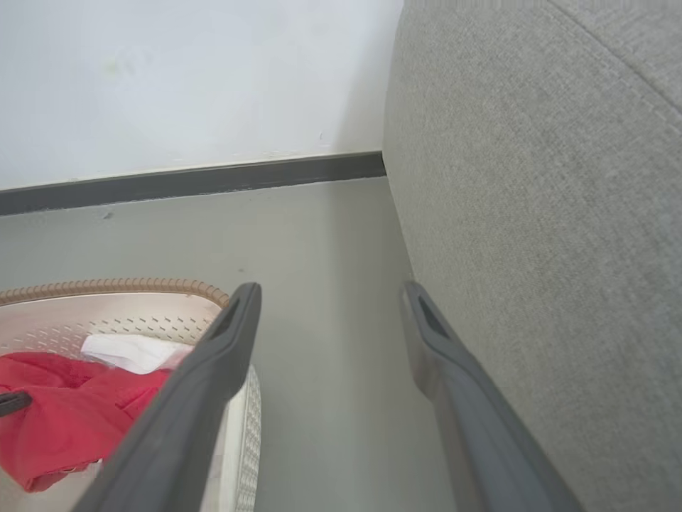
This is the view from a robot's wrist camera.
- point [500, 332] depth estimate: 16 cm
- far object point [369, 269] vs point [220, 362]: point [369, 269]
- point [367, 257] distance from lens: 48 cm
